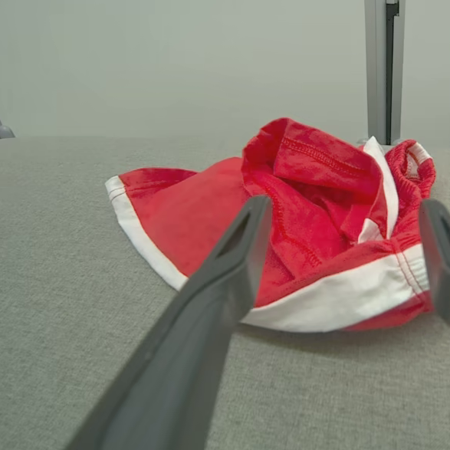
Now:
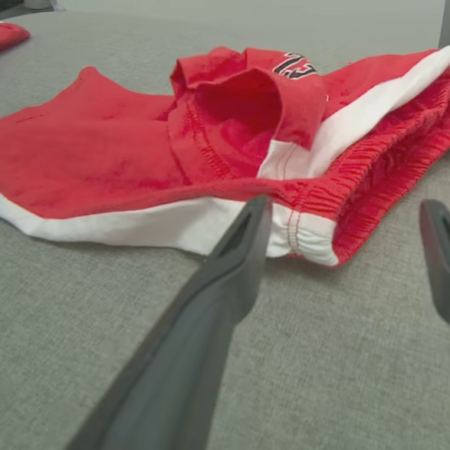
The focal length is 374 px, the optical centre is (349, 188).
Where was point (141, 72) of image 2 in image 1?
[94, 197]
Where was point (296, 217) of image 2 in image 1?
hidden
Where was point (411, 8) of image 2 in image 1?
[338, 102]
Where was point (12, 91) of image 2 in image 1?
out of view
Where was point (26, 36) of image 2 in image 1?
out of view
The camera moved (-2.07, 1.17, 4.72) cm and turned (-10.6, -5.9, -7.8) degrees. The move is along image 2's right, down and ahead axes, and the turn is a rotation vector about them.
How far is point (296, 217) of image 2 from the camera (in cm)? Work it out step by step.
Match in image 1: hidden, so can't triangulate
Estimated depth ≈ 14.2 cm
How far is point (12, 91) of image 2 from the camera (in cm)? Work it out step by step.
Match in image 1: out of view, so can't triangulate
Estimated depth ≈ 29.3 cm
